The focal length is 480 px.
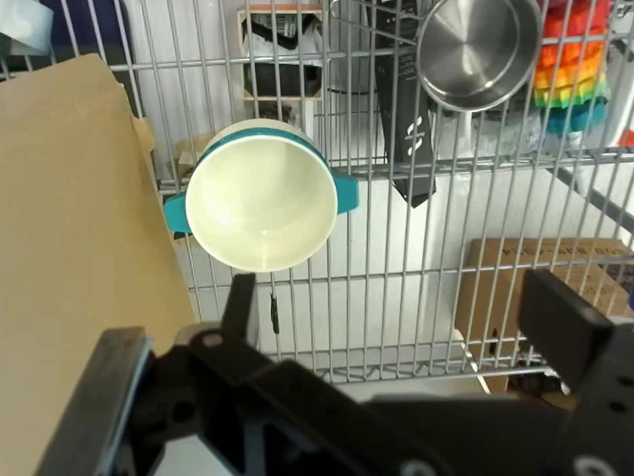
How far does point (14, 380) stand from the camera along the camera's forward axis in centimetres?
31.5

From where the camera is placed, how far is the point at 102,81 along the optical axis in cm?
37.8

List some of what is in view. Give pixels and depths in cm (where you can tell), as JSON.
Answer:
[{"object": "box", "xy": [33, 225], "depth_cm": 32.1}, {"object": "rack", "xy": [397, 275]}]

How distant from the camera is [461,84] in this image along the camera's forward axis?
1.344ft

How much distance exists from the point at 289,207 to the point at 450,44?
189 mm

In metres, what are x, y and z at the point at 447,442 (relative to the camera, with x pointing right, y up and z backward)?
(0.023, -0.036, -0.086)

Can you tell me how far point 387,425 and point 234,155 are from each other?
1.091 feet

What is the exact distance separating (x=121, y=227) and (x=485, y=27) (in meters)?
0.341

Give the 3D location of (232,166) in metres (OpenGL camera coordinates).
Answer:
(-0.069, 0.058, -0.392)

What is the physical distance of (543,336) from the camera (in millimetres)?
148

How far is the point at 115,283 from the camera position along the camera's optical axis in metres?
0.404

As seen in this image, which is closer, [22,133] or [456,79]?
[22,133]

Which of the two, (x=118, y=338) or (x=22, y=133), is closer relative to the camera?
(x=118, y=338)

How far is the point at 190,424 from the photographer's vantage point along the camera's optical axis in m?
0.115

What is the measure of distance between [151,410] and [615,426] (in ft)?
0.299

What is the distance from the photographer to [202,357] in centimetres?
10.7

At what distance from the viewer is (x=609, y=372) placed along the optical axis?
9.6 cm

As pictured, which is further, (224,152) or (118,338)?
(224,152)
